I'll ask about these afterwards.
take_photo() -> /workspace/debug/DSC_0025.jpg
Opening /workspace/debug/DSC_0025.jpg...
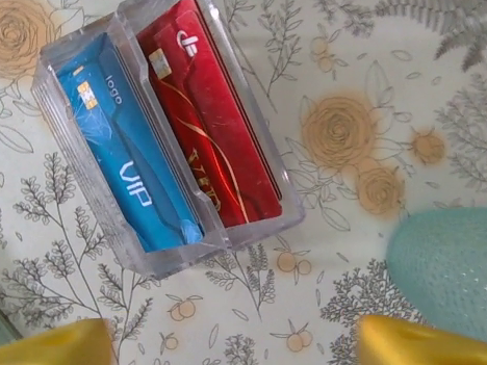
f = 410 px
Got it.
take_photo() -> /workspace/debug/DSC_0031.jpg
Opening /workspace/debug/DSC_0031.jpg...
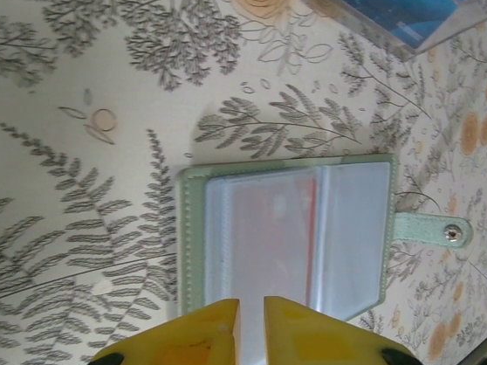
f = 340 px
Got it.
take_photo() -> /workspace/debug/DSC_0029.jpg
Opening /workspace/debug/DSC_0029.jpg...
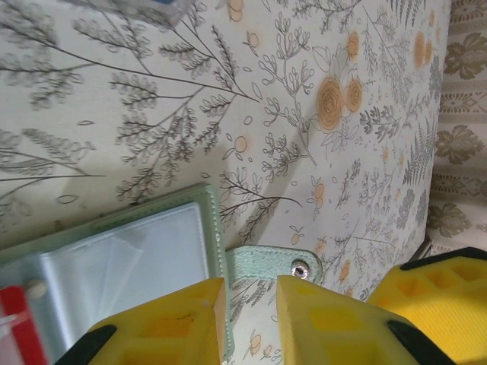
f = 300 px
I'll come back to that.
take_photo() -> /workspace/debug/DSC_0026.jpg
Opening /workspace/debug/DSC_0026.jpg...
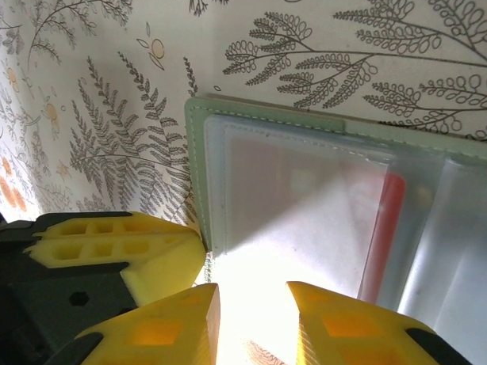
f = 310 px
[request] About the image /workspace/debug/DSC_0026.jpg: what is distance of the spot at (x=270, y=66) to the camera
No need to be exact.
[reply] 4 inches
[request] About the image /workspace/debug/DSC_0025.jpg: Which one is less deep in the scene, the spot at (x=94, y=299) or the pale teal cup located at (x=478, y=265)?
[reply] the pale teal cup located at (x=478, y=265)
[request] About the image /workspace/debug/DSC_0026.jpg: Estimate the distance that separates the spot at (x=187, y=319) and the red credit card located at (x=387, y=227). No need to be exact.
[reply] 2 inches
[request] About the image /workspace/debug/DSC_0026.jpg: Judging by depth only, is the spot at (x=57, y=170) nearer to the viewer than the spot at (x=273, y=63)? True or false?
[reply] false
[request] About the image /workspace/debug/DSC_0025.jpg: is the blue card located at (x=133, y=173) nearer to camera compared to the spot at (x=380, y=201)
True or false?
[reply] true
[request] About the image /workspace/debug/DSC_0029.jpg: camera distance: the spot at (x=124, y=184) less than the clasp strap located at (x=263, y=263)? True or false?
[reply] true
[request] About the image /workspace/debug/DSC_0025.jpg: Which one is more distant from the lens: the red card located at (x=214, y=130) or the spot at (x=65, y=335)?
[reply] the red card located at (x=214, y=130)
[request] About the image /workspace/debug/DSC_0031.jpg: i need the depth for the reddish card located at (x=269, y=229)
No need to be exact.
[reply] 6 inches
